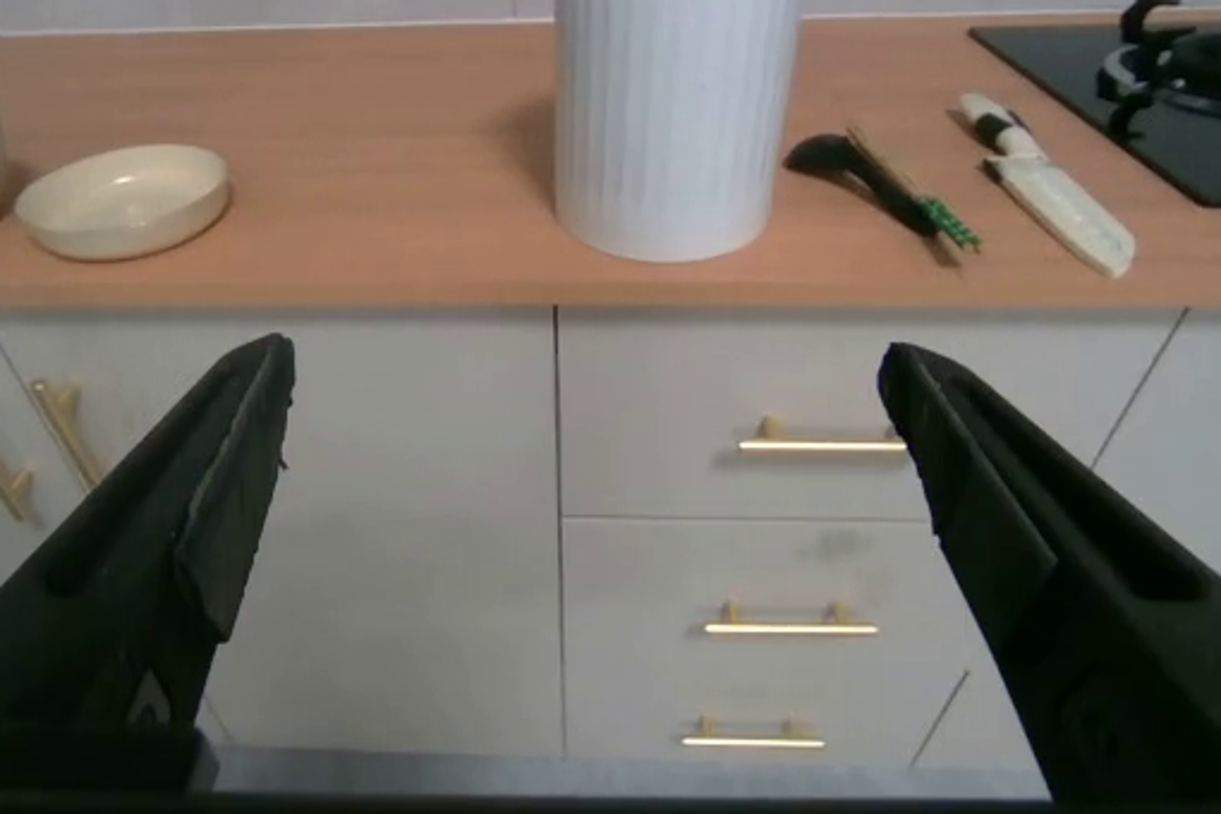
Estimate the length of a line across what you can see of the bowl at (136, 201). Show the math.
True size ≈ 12.7 cm
Edge pixels: (23, 220), (228, 186)
Size in the image = √((228 − 23)² + (220 − 186)²) = 208 px
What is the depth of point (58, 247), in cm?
46.4
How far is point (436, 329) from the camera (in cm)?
48.6
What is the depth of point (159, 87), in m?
0.735
